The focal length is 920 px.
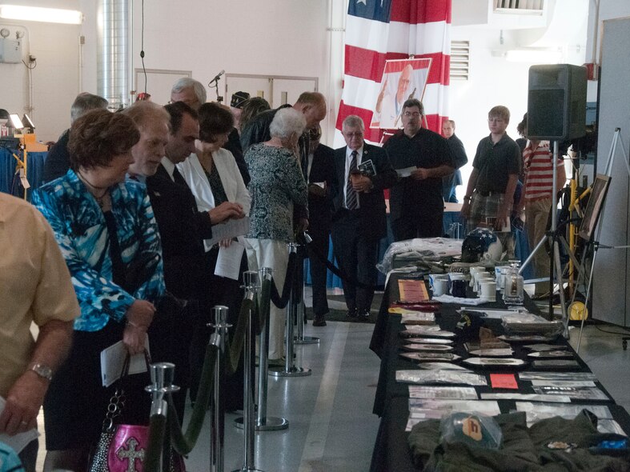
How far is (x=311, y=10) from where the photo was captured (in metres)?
12.1

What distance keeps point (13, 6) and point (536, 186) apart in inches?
310

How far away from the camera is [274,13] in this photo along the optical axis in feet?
39.4

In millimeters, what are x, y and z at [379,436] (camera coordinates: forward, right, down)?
(2418, 168, 525)

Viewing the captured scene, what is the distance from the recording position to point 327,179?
6.60 meters

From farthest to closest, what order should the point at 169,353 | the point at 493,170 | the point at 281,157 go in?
1. the point at 493,170
2. the point at 281,157
3. the point at 169,353

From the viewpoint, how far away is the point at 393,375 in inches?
108

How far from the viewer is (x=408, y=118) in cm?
706

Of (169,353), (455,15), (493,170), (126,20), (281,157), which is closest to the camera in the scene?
(169,353)

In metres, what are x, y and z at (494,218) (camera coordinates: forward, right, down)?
(7.06, 1.37, -0.13)

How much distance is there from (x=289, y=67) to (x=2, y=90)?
399 centimetres

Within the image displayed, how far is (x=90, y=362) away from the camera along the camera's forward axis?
2.45m

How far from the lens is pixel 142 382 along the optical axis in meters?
2.53

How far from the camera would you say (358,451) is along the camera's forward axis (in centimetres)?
399

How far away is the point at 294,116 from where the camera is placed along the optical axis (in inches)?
197

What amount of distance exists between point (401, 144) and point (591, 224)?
1.80m

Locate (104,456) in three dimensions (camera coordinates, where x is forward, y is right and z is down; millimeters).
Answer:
(2192, -502, 525)

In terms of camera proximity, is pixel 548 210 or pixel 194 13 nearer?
pixel 548 210

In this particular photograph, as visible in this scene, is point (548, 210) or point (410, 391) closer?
point (410, 391)

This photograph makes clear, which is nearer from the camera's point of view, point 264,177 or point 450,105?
point 264,177

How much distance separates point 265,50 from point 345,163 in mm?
5407

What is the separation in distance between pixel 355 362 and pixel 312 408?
108 cm

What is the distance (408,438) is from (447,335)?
1.23 metres
